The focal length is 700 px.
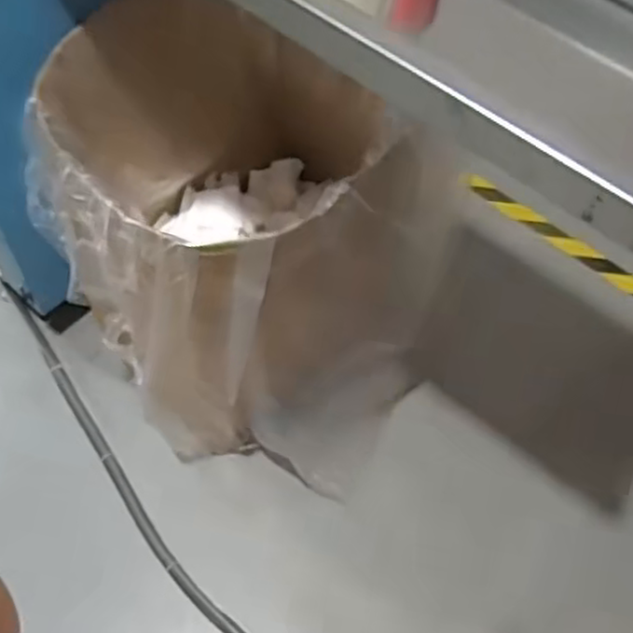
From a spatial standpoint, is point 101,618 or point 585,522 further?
point 585,522

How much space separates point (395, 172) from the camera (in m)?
1.09

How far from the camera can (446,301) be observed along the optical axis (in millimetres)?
1626

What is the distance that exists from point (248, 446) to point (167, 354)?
0.39 m

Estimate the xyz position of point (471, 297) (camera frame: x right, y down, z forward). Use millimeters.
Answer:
(345, -23, 1623)

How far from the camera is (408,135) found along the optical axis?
107.6 centimetres

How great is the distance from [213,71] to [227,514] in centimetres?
88.4

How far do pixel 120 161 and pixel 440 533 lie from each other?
973mm

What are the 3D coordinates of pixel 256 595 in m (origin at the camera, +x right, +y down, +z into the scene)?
(-0.128, 0.595, 1.381)

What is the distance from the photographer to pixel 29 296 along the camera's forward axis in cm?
144.1

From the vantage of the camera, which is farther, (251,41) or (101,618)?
(251,41)

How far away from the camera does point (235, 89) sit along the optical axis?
1.48 m

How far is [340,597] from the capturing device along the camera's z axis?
1.41m

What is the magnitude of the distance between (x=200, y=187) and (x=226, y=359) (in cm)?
53.2

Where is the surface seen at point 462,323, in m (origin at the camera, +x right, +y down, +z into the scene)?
(0.329, 0.033, 1.624)

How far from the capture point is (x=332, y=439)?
4.726 feet

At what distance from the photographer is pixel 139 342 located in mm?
1125

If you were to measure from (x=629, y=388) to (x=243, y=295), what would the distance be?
916 mm

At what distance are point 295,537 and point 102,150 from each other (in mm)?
839

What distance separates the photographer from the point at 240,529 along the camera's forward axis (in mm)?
1418
